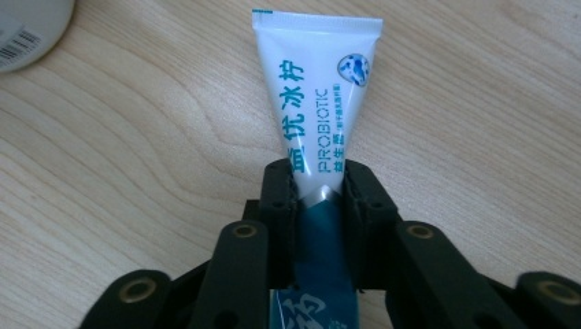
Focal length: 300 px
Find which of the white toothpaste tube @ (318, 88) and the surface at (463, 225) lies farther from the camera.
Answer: The surface at (463, 225), it's more distant.
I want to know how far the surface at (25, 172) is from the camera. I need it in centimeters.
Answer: The surface at (25, 172) sits about 12.2 cm away.
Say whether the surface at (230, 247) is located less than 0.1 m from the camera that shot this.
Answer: yes
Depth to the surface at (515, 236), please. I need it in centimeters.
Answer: 11.5 cm, roughly.
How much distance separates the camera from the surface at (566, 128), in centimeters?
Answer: Around 11.7 cm.
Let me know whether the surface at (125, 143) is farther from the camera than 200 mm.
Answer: no
